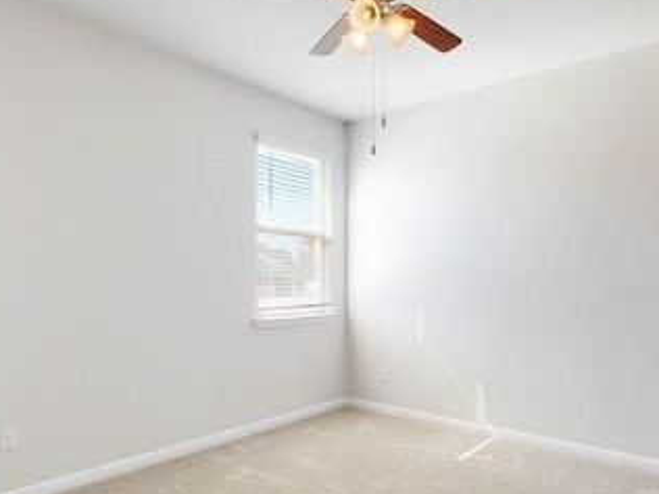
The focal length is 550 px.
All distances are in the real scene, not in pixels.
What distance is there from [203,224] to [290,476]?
66.8 inches

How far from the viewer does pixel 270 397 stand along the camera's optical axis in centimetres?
411

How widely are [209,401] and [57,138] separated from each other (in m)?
1.83

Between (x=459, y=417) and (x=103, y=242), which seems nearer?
(x=103, y=242)

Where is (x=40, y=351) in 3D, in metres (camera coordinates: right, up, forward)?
(-1.47, -0.55, 2.96)

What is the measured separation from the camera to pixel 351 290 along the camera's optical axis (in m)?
4.78

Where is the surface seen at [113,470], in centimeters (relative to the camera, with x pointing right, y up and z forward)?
(-122, -128, 320)

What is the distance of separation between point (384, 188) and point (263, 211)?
3.42 feet

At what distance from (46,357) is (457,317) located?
8.74ft

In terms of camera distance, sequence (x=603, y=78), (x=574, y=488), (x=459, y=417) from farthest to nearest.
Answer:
(x=459, y=417), (x=603, y=78), (x=574, y=488)

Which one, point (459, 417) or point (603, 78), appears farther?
point (459, 417)

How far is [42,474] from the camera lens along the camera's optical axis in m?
2.93

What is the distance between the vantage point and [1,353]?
9.27 ft

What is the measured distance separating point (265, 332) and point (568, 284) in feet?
7.09

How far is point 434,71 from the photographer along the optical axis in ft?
12.2

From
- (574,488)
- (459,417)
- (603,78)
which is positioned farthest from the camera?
(459,417)

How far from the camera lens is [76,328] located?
10.2 ft

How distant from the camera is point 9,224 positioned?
2.87 meters

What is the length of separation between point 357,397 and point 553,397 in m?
1.73

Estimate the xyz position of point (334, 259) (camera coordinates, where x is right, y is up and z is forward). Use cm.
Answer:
(6, -12, 473)

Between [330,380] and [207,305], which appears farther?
[330,380]

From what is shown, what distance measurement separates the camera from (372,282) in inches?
182

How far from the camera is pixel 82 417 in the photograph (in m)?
3.11
